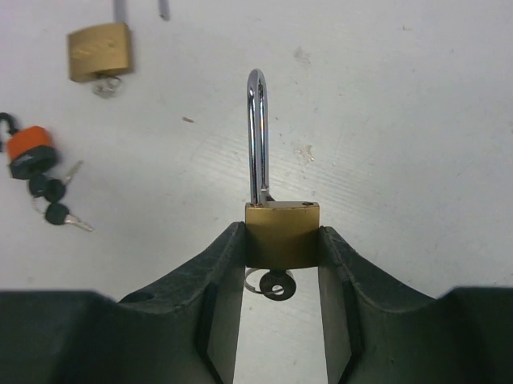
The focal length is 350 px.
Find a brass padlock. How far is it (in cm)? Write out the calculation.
Pixel: (99, 44)
Endpoints: (68, 44), (130, 33)
Apparent size = √((130 − 68)² + (44 − 33)²) = 63 px
Real size ≈ 6.7 cm
Distance = focal length × real size / apparent size = 350 × 6.7 / 63 = 37.2 cm
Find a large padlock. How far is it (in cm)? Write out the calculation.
Pixel: (32, 155)
Endpoints: (7, 153), (42, 127)
Apparent size = √((42 − 7)² + (153 − 127)²) = 44 px
Real size ≈ 4.3 cm
Distance = focal length × real size / apparent size = 350 × 4.3 / 44 = 34.2 cm
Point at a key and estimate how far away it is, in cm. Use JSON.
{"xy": [58, 217], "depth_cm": 35.7}
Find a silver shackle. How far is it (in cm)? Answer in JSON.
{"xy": [256, 89], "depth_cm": 13.7}
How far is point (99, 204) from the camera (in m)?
0.357
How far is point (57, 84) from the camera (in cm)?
37.8
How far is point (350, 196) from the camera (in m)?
0.325
